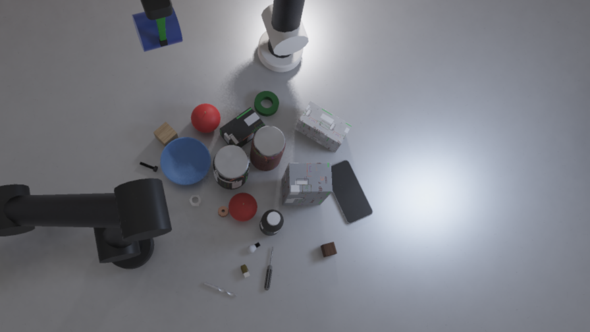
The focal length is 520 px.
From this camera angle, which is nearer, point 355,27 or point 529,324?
point 529,324

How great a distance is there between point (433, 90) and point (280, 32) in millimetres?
481

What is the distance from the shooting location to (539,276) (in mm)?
1353

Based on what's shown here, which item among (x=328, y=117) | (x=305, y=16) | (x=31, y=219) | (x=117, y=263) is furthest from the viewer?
(x=305, y=16)

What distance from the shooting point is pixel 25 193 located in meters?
1.079

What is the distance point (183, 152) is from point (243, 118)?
0.175 meters

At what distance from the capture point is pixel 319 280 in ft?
4.194

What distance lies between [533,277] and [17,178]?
131.8 centimetres

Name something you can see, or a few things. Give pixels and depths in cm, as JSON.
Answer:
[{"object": "cube", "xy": [165, 134], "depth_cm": 128.3}, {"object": "box", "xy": [322, 126], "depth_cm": 130.5}, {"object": "mug", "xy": [152, 31], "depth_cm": 107.5}, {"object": "bowl", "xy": [185, 161], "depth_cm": 130.9}]

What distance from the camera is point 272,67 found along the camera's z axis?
54.59 inches

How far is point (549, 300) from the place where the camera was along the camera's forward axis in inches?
52.75

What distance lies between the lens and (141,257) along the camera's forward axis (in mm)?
1205

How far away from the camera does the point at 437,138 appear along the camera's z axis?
1.419 m

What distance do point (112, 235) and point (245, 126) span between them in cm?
45.8

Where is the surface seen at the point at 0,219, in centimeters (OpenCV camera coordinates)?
(-58.7, 10.7, 103.7)

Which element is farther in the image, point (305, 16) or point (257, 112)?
point (305, 16)

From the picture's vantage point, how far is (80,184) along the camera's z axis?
1.265m

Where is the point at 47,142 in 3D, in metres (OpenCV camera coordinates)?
(-0.612, -0.058, 1.281)
